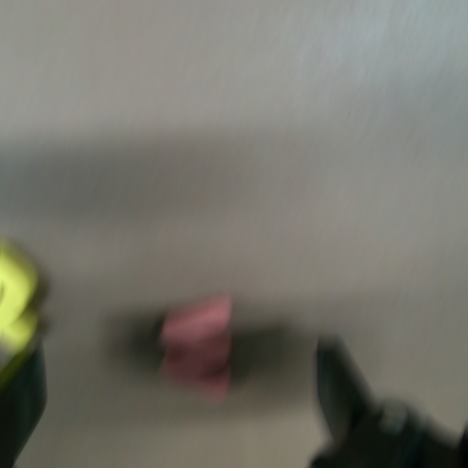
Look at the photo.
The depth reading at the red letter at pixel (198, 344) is 16 centimeters.
